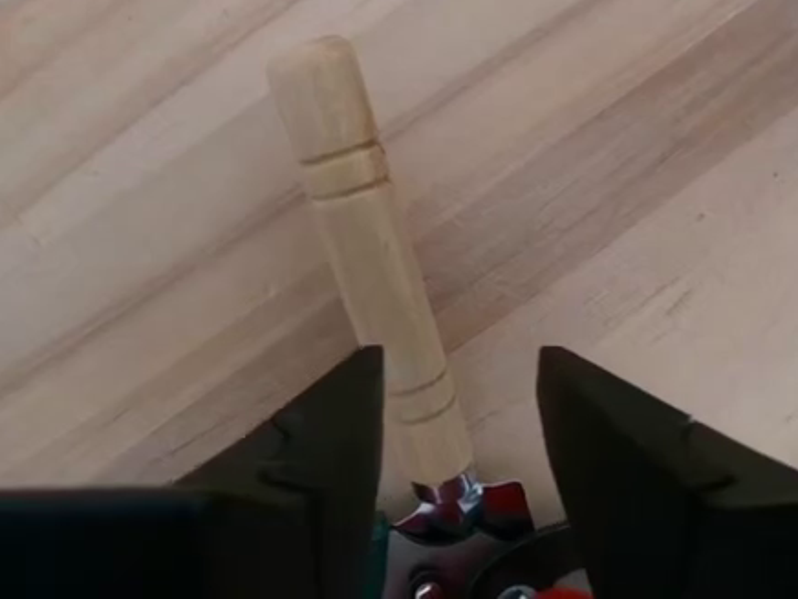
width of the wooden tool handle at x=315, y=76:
1.6 cm.
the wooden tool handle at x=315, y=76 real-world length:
9.3 cm.
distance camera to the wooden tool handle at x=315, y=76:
10.5 cm.
